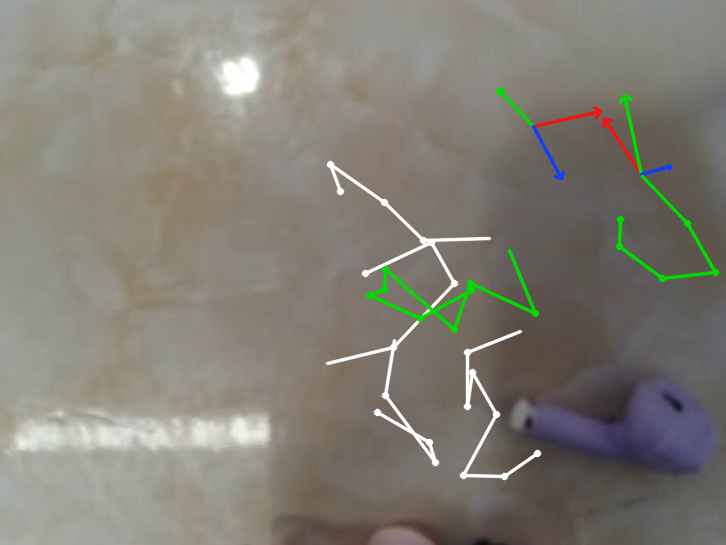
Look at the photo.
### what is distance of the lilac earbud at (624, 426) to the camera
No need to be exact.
~9 centimetres.

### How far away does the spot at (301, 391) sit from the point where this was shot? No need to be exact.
~10 centimetres.

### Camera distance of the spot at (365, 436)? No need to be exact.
~10 centimetres.

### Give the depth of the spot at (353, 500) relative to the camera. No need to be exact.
~10 centimetres.

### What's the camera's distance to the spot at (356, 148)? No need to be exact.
~9 centimetres.

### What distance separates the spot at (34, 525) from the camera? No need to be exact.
~11 centimetres.

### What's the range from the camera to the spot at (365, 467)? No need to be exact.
~10 centimetres.

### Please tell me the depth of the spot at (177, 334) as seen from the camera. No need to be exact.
~10 centimetres.

